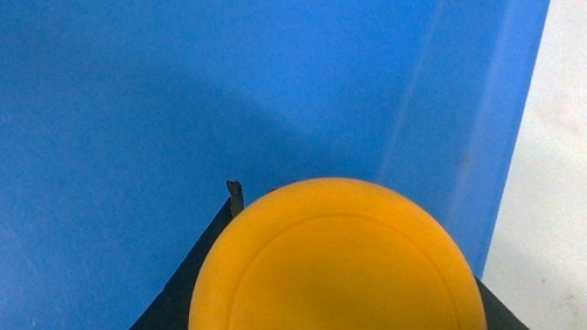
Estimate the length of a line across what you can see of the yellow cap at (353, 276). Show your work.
Actual size ≈ 4.1 cm
Edge pixels: (198, 276), (473, 276)
Apparent size = 473 − 198 = 275 px
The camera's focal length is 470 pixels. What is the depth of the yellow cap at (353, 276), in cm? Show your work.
Depth = focal length × actual size / apparent size = 470 × 4.1 / 275 = 7.0 cm
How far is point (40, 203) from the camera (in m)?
0.121
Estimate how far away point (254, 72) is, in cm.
14.7
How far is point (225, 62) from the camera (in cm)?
14.5
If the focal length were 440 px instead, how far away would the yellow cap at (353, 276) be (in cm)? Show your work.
Depth = focal length × actual size / apparent size = 440 × 4.1 / 275 = 6.6 cm
